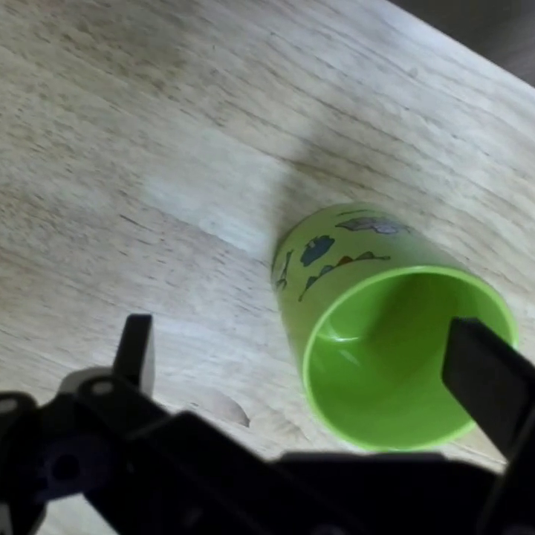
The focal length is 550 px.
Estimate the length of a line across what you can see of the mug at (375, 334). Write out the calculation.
Physical size: about 8.4 cm
Edges: (316, 417), (438, 247)
Apparent size = sqrt((438 - 316)^2 + (417 - 247)^2) = 209 px
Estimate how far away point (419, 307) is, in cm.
28.3
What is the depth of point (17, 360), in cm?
32.1
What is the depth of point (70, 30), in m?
0.257
